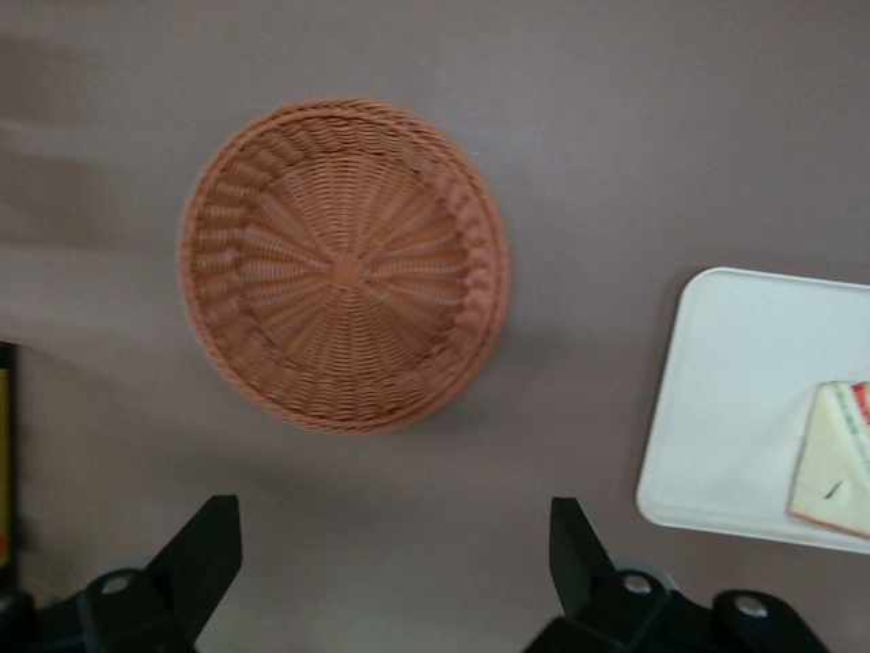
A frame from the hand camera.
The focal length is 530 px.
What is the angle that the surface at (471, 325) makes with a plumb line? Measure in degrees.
35
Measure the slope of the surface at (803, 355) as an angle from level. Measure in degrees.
0
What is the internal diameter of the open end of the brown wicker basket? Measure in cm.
27.4
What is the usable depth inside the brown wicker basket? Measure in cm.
4.5
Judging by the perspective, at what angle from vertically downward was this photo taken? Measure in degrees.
12
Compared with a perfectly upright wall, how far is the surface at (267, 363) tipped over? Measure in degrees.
39
